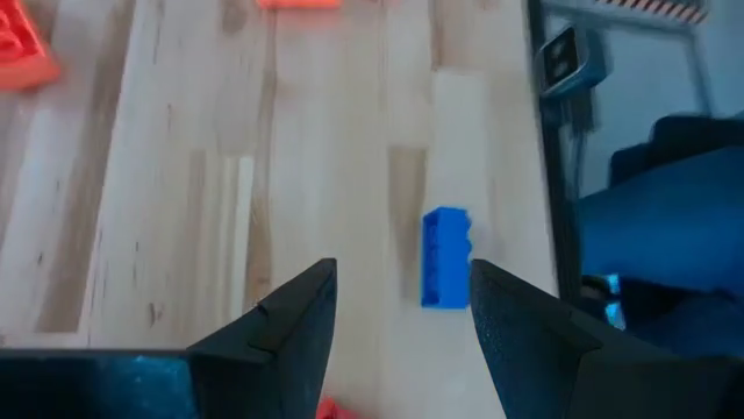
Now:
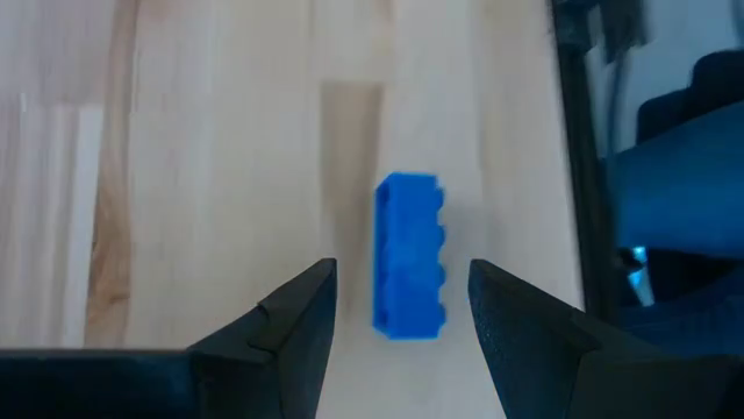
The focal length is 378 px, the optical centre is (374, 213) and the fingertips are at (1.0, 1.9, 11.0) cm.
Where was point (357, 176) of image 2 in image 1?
[411, 207]
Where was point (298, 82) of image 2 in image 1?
[373, 143]
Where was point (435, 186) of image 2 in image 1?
[466, 217]
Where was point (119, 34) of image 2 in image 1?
[263, 107]
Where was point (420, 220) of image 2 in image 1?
[456, 237]
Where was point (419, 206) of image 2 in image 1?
[456, 229]
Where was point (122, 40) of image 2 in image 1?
[265, 111]
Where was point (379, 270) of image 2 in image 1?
[427, 267]
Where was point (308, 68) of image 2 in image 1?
[378, 134]
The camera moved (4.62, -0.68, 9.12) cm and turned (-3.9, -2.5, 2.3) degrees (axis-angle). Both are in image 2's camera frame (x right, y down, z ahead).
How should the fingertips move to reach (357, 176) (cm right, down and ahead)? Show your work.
In image 1: (411, 207)
Lens distortion: small
Without the rotation = (411, 207) rotated by (3.9, 2.5, -2.3) degrees = (427, 179)
Shift in x = 427 - 357 = 70 px
Pixels from centre = 427 - 374 = 53 px
Depth = (focal length * move right - pixels from centre * move ahead) / shift = (378 * 4.62 - 53 * 9.12) / 70 = (1746.36 - 483.36) / 70 = 1263 / 70 = 18.0 cm
Right of the camera = (x - centre x) * depth / focal length = (357 - 374) * 18.0 / 378 = -0.8 cm
Down from the camera = (y - centre y) * depth / focal length = (176 - 213) * 18.0 / 378 = -1.8 cm
Offset = (right, down, depth) - fingertips = (-0.8, -1.8, 18.0) - (1.0, 1.9, 11.0) = (-1.8, -3.7, 7.0) cm
Between the fingers? no
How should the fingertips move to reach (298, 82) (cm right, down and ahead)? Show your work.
In image 1: (373, 143)
Lens distortion: small
Without the rotation = (373, 143) rotated by (3.9, 2.5, -2.3) degrees = (386, 116)
Shift in x = 386 - 298 = 88 px
Pixels from centre = 386 - 374 = 12 px
Depth = (focal length * move right - pixels from centre * move ahead) / shift = (378 * 4.62 - 12 * 9.12) / 88 = (1746.36 - 109.44) / 88 = 1636.92 / 88 = 18.6 cm
Right of the camera = (x - centre x) * depth / focal length = (298 - 374) * 18.6 / 378 = -3.7 cm
Down from the camera = (y - centre y) * depth / focal length = (82 - 213) * 18.6 / 378 = -6.4 cm
Offset = (right, down, depth) - fingertips = (-3.7, -6.4, 18.6) - (1.0, 1.9, 11.0) = (-4.7, -8.3, 7.6) cm
Between the fingers? no
